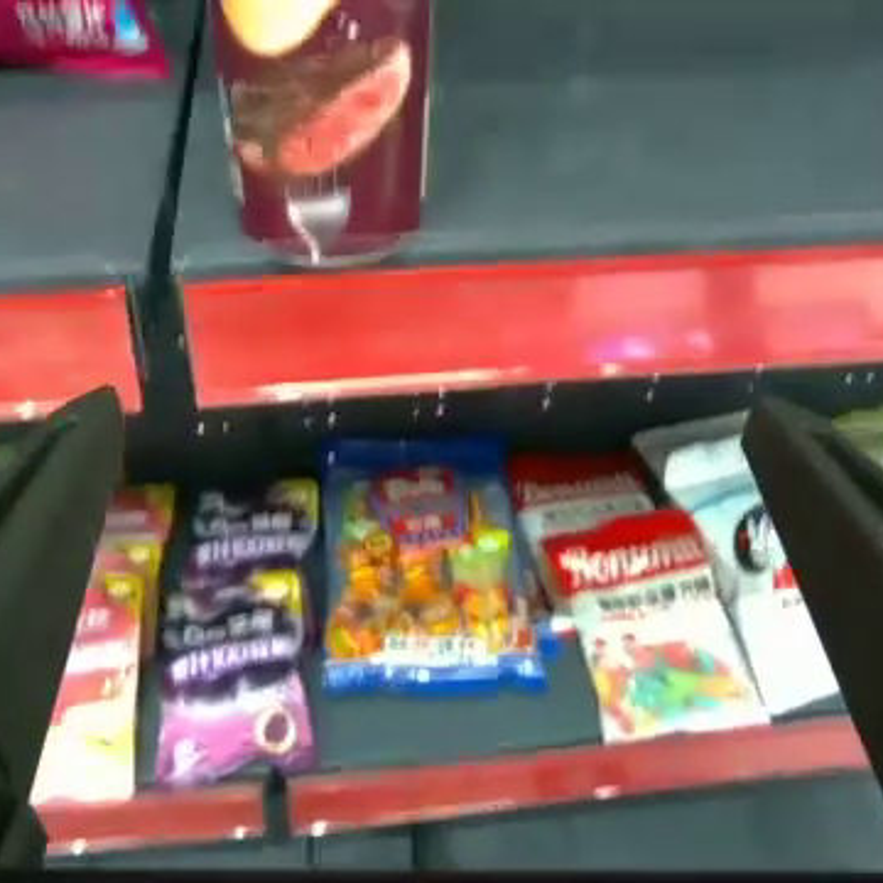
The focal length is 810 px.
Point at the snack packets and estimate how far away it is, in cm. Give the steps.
Position in the image: (405, 589)
Endpoints: (327, 569), (523, 565)
Apparent size = √((523 − 327)² + (569 − 565)²) = 196 px
True size ≈ 15.4 cm
Distance from the camera = focal length × true size / apparent size = 810 × 15.4 / 196 = 63.6 cm
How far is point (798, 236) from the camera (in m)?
0.274
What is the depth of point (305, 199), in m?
0.244
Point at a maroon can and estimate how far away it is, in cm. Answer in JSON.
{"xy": [320, 123], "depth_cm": 22.8}
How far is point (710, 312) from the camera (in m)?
0.276
